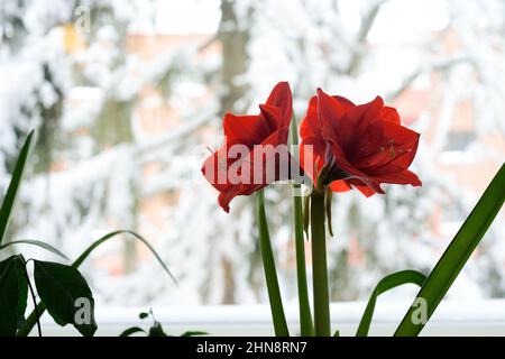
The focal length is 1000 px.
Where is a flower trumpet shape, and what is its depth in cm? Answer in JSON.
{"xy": [253, 149], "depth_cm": 110.9}
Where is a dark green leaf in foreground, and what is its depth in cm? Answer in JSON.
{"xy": [65, 295], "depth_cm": 110.8}
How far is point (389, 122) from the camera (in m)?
1.090
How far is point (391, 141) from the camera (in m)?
1.089
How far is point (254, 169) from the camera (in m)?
1.089
